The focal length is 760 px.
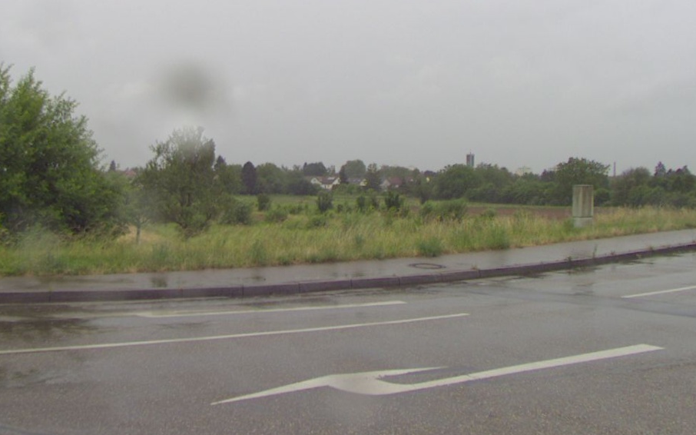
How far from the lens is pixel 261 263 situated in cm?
1449

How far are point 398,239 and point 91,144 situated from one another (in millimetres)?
12196

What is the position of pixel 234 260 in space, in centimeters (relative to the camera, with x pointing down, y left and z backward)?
(79, 214, -1420)

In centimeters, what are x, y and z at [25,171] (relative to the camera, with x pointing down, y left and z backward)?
(-129, 964, -2164)

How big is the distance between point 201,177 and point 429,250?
3293cm

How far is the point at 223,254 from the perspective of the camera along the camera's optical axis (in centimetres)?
1479

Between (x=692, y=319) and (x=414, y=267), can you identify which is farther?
(x=414, y=267)

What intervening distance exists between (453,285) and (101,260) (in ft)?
21.1

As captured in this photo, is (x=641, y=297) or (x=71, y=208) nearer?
(x=641, y=297)

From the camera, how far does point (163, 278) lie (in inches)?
527

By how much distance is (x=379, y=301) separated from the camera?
10883 mm

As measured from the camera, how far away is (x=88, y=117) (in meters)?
22.2

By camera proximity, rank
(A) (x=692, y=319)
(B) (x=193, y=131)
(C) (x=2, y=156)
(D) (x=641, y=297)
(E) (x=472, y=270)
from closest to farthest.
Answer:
(A) (x=692, y=319) < (D) (x=641, y=297) < (E) (x=472, y=270) < (C) (x=2, y=156) < (B) (x=193, y=131)

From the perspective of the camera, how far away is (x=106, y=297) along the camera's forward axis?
1115 cm

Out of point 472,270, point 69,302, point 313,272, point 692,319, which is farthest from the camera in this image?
point 472,270

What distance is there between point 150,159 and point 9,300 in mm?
38024

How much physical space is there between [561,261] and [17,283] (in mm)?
10772

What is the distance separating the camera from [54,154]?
70.6 ft

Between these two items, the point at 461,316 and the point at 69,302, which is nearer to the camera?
the point at 461,316

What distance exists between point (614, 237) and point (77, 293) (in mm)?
15641

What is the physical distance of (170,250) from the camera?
1544 cm

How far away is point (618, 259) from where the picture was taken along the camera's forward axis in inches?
706

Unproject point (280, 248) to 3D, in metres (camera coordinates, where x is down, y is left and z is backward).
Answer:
(0.62, 1.41, -15.77)
